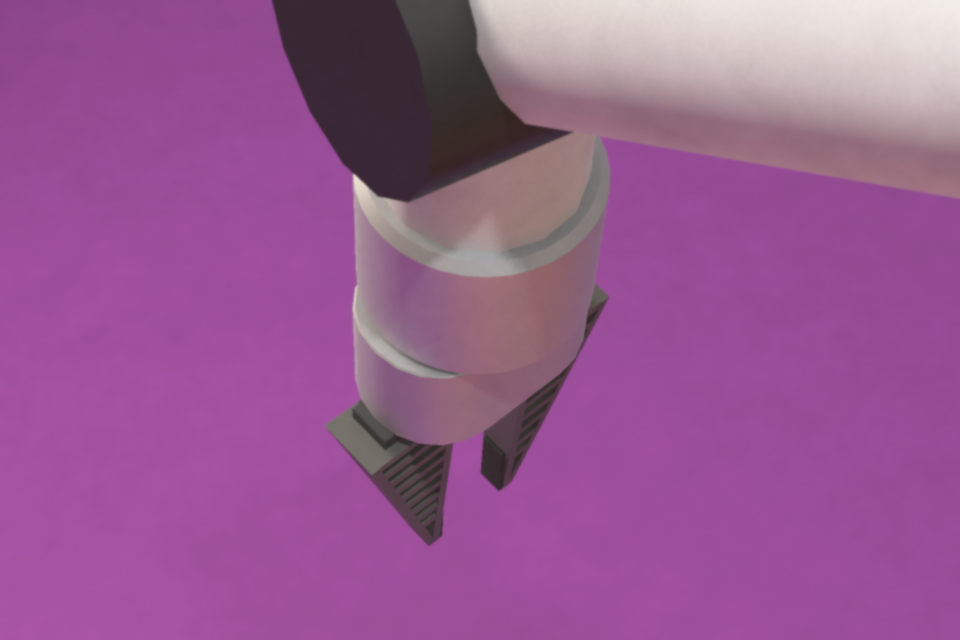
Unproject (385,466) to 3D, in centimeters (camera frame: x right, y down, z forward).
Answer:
(-3.0, 4.7, 60.8)

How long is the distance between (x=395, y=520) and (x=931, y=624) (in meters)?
0.480

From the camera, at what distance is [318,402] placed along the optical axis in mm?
1865

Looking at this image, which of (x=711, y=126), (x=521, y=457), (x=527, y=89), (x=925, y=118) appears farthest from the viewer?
(x=521, y=457)

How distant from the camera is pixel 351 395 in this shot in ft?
6.137

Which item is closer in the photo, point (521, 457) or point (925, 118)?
point (925, 118)

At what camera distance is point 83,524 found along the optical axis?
1.756 meters

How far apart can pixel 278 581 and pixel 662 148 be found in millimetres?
742

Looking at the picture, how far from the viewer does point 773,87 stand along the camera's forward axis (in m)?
0.357

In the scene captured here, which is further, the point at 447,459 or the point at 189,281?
the point at 189,281

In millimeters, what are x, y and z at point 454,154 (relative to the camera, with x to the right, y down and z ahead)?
(-6, -39, 452)

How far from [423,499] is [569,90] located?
0.275 m

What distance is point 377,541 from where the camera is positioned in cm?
171.8

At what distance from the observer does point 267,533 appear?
173.4 cm

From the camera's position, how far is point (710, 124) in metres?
0.383

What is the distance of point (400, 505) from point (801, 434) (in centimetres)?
119.3

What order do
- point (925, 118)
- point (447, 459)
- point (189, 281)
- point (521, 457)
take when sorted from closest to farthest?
point (925, 118)
point (447, 459)
point (521, 457)
point (189, 281)

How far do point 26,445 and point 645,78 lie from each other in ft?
5.039

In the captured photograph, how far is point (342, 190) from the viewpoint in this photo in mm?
2133

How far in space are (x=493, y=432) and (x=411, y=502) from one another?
53mm

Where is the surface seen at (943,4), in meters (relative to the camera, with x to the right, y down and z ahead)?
(0.077, -0.053, 0.319)

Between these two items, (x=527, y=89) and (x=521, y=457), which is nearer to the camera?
(x=527, y=89)

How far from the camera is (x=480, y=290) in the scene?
1.735 feet
